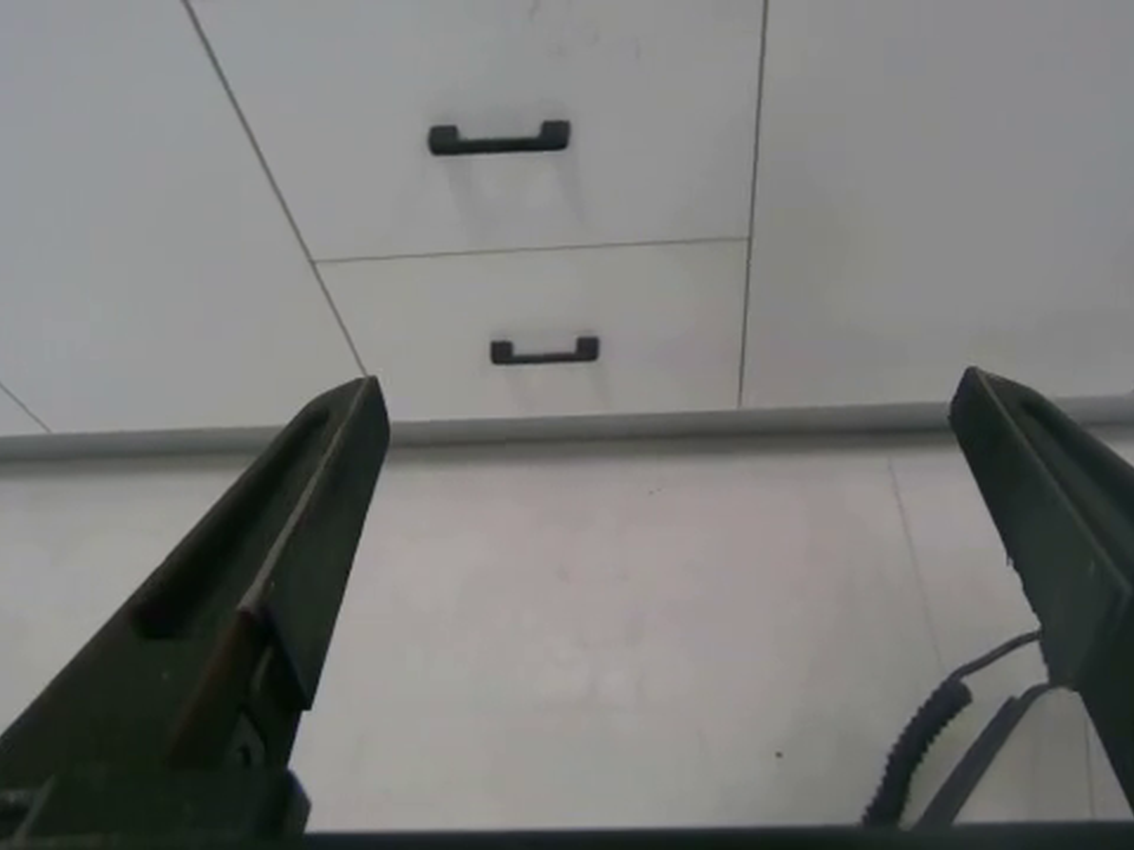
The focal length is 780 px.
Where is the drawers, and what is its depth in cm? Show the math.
Pixel: (549, 296)
Edges: (358, 343), (741, 324)
Size in pixels = √((741 - 358)² + (343 - 324)²) = 383 px
Real size ≈ 37.0 cm
Depth = focal length × real size / size in pixels = 780 × 37.0 / 383 = 75.4 cm
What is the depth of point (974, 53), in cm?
53.0
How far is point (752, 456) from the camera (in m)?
0.914
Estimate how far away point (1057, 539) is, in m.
0.097
